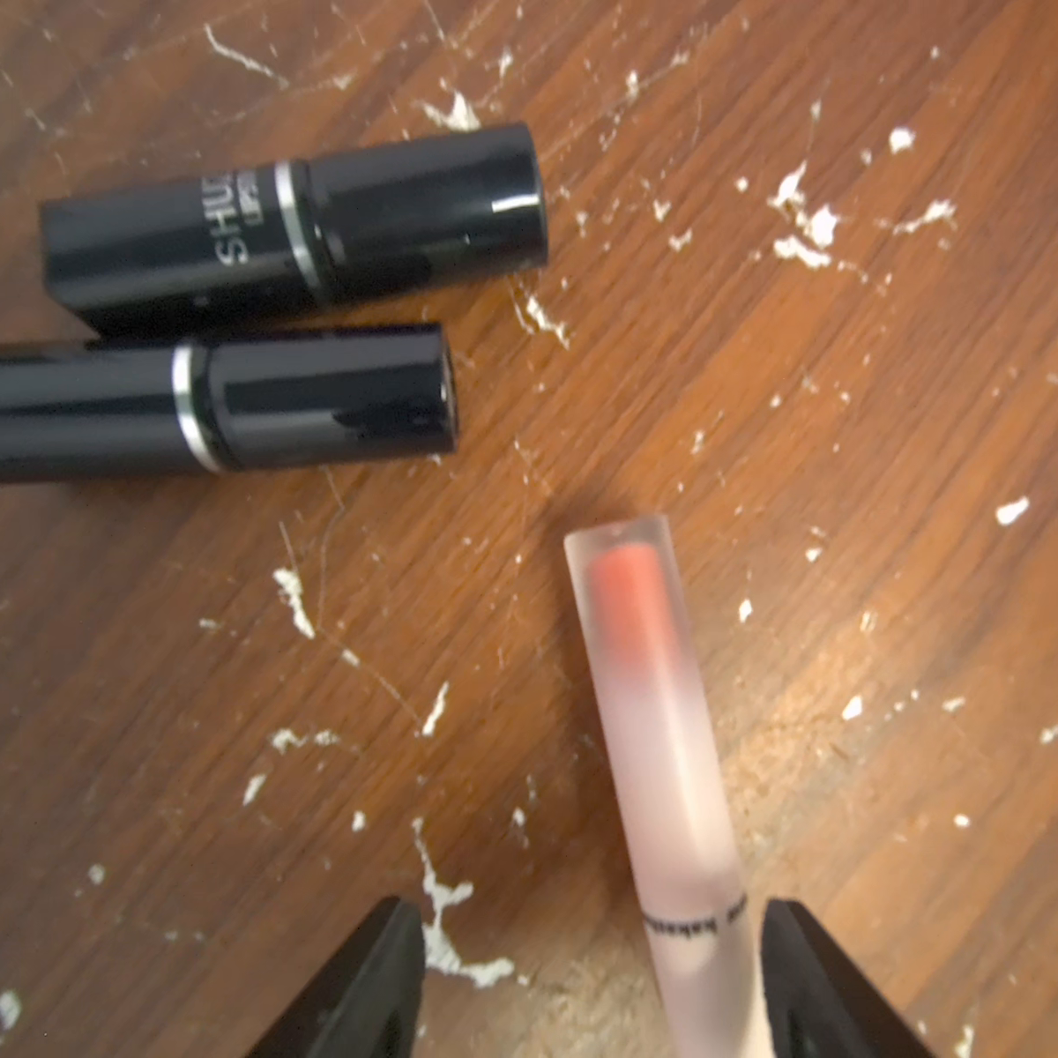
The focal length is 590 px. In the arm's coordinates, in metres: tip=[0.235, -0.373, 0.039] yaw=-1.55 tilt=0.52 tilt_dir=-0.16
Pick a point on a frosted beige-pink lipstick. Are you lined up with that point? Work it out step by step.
Frosted beige-pink lipstick: at (663, 762)
Where the gripper would land: (575, 862)
Offset right in the image ≈ 0.013 m
Offset up in the image ≈ 0.021 m
Image right, in the arm's axes = (cos(yaw), sin(yaw)) = (cos(-1.55), sin(-1.55)) = (0.021, -1.000)
Image up, in the arm's axes = (-sin(yaw), cos(yaw)) = (1.000, 0.021)
Move = offset right × image right + offset up × image up = 0.013 × (0.021, -1.000) + 0.021 × (1.000, 0.021) = (0.021, -0.013) m
Goal = tip + move = (0.235, -0.373) + (0.021, -0.013) = (0.256, -0.386) m
Distance to move = √(0.021² + (-0.013)²) = 0.025 m
Lined up (within 0.02 m)? 0.025 ≥ 0.02, so no
